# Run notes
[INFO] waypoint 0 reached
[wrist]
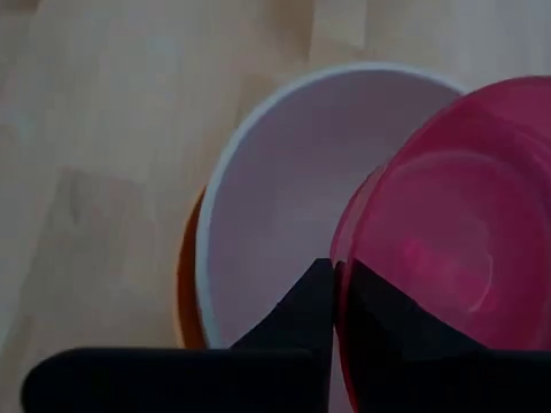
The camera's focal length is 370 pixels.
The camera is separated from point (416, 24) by 32.6 cm.
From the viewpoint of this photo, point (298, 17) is 29.3 cm away.
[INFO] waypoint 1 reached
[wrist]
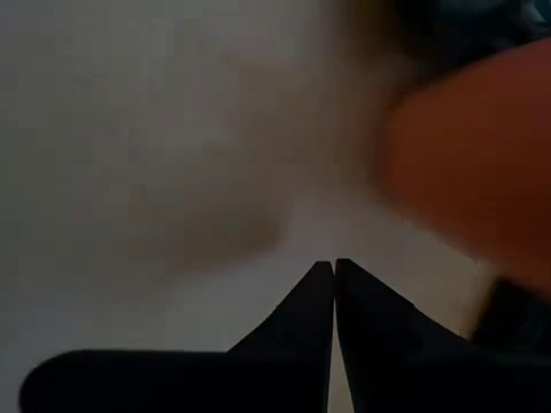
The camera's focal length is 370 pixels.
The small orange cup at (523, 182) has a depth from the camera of 8.1 cm.
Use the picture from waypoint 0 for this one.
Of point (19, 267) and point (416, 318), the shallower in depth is point (416, 318).
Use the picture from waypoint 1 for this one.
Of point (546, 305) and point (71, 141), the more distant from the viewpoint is point (546, 305).
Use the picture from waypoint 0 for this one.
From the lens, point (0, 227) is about 19.8 cm away.
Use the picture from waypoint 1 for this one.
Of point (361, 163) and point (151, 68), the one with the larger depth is point (361, 163).
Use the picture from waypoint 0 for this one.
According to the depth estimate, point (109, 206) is 21.4 cm from the camera.
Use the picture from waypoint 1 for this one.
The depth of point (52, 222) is 9.3 cm.
